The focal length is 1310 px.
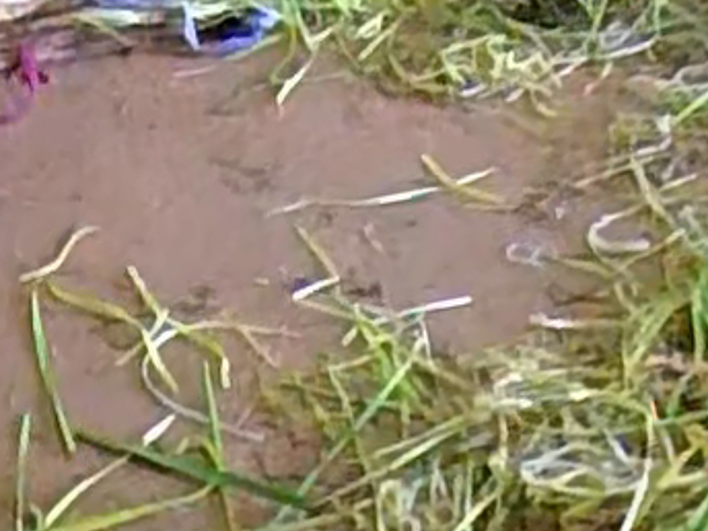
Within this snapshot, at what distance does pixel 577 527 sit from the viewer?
88.0 cm

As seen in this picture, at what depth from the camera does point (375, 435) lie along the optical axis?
0.97 meters

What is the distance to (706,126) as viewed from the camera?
1389 mm

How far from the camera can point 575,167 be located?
1.33 metres

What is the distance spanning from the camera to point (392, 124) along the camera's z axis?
1398mm

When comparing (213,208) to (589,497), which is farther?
(213,208)

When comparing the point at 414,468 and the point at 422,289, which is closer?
the point at 414,468

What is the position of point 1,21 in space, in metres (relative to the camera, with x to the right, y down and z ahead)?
(-0.408, -0.282, 1.468)

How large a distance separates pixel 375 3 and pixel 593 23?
26.8 centimetres

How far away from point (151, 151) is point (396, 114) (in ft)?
0.89

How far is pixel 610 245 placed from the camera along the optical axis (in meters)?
1.21

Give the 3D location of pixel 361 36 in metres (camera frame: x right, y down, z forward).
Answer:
(0.007, -0.277, 1.573)

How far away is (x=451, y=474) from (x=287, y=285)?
0.26 metres

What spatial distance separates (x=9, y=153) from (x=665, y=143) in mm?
670

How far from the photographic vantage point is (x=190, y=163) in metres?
1.30

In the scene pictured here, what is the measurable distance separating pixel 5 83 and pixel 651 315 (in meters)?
0.80

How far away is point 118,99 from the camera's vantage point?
4.651ft

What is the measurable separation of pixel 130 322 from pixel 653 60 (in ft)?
2.42

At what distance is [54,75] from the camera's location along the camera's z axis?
148.2 cm

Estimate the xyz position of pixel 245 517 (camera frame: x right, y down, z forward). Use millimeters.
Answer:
(-75, 170, 894)
